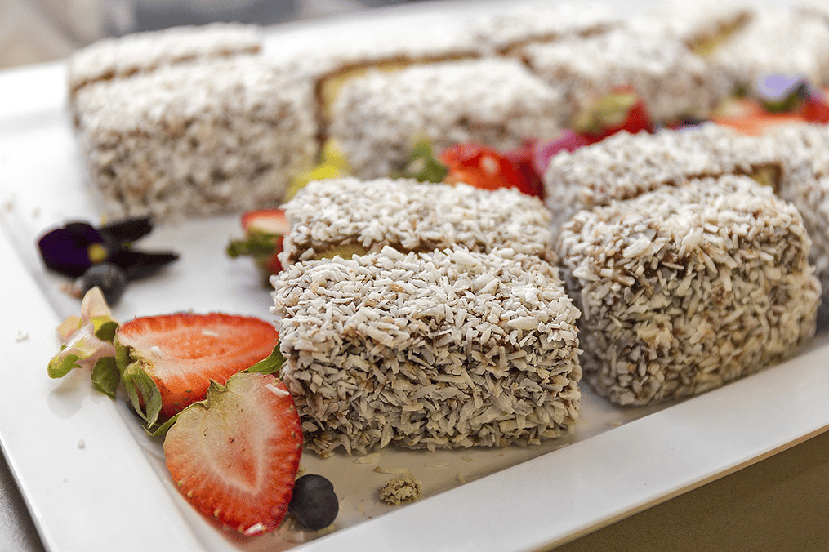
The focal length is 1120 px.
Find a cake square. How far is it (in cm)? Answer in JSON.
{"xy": [428, 350], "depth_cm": 22.2}
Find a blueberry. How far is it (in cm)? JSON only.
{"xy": [314, 502], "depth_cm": 21.5}
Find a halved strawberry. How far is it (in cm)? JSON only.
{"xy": [184, 357], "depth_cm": 23.8}
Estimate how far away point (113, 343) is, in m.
0.239
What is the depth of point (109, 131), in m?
0.309
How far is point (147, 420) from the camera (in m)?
0.233
